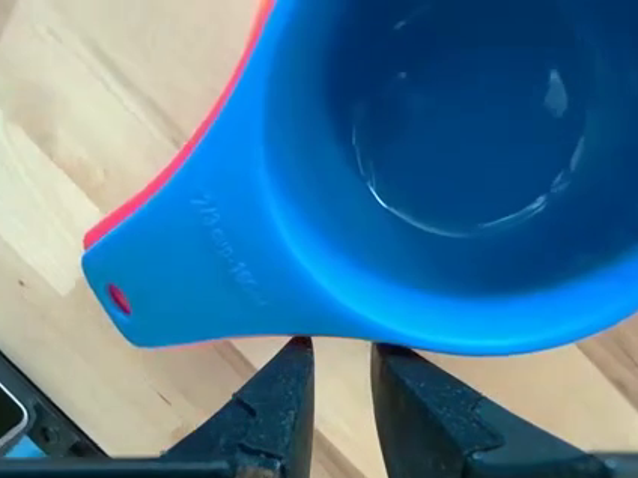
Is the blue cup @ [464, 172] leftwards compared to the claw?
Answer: No
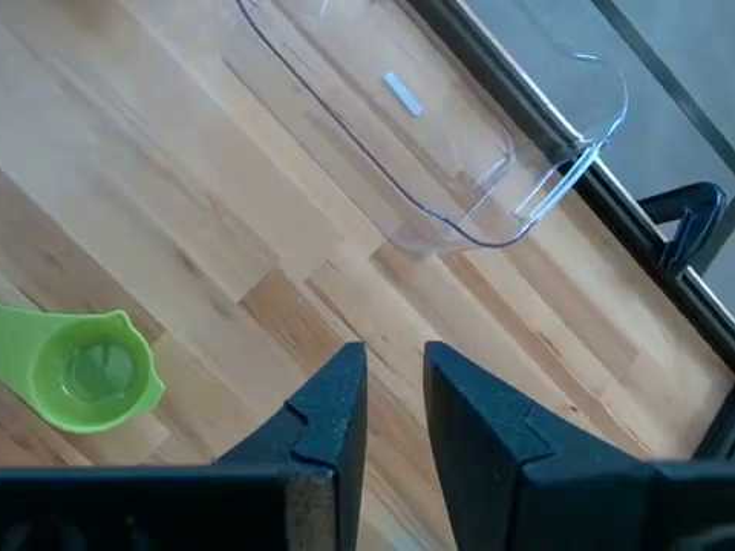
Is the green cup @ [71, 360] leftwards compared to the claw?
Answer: Yes
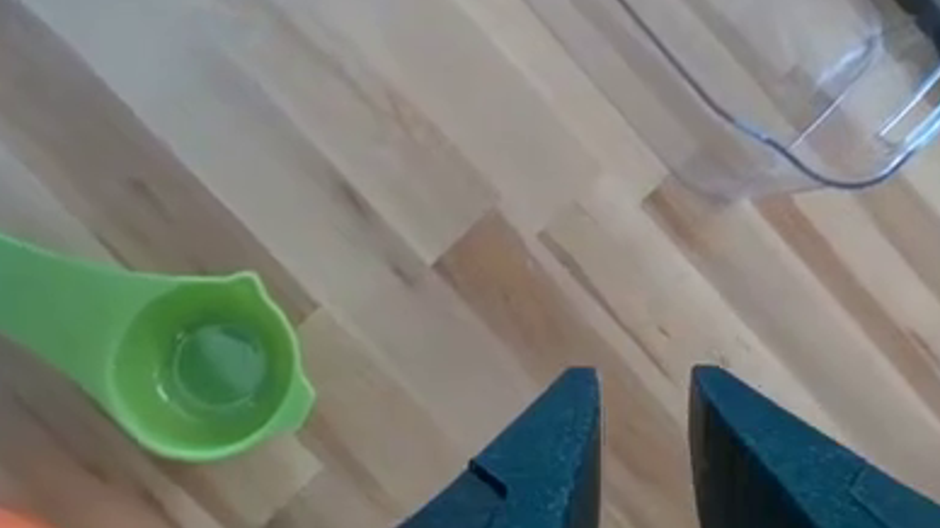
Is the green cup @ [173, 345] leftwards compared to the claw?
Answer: Yes
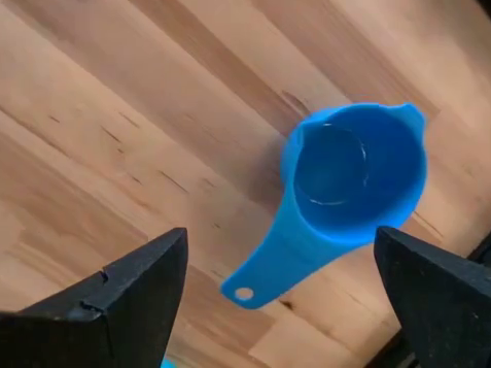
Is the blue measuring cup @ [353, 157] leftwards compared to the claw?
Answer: No
